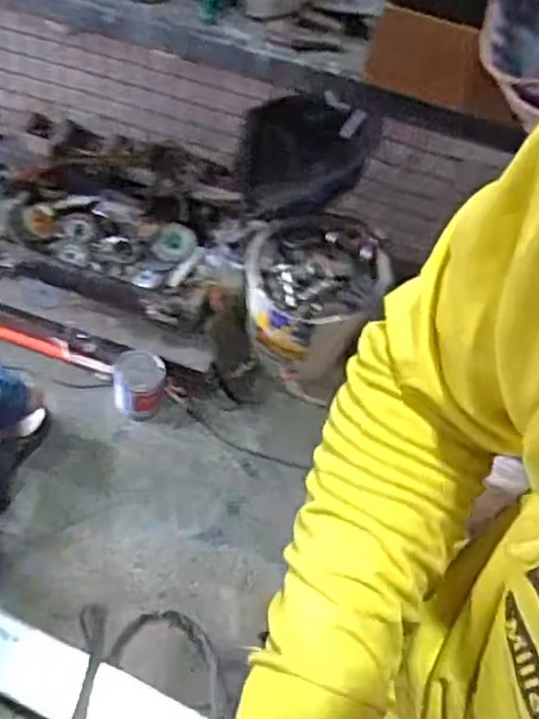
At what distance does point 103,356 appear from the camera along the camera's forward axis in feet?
4.850

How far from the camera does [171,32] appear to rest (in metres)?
0.938

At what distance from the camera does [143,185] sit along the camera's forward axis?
5.213 ft

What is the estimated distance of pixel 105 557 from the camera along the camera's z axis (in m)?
1.281

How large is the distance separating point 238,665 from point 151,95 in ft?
4.102

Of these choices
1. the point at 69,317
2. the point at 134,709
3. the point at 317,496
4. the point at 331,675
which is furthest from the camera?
the point at 69,317

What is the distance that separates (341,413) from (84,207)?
1314 mm

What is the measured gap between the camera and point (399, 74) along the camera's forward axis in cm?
88.2

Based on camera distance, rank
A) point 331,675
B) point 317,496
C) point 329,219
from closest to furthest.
point 331,675, point 317,496, point 329,219

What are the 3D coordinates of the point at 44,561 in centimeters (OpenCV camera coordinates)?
(-44.0, 39.5, 123.1)

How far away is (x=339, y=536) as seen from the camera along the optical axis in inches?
14.05

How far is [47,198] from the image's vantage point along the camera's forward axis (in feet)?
5.047

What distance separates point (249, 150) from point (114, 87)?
0.403 metres

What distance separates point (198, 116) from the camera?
5.223 ft

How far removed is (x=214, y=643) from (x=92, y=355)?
663 mm

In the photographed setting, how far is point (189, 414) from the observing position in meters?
1.488

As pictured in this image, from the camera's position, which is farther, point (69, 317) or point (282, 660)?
point (69, 317)

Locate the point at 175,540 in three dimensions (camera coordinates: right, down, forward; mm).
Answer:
(-199, 371, 1341)

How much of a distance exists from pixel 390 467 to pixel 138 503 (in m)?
1.067

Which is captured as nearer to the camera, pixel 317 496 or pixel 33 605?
pixel 317 496

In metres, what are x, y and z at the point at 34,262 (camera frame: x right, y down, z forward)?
(-0.541, -0.219, 1.464)

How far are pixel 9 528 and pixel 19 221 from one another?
0.700m

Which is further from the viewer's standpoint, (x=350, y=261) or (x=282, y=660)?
(x=350, y=261)
